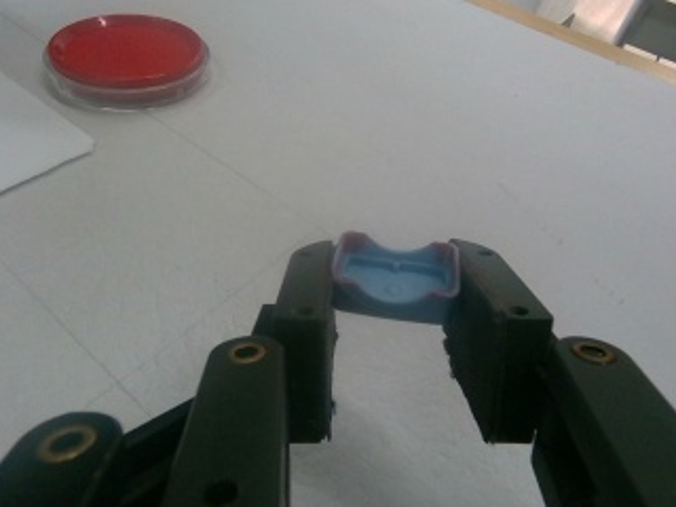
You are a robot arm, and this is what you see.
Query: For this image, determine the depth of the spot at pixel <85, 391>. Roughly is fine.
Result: Roughly 5 in.
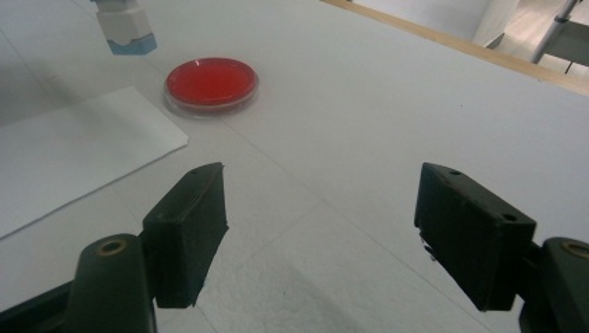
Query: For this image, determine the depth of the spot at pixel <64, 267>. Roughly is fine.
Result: Roughly 6 in.
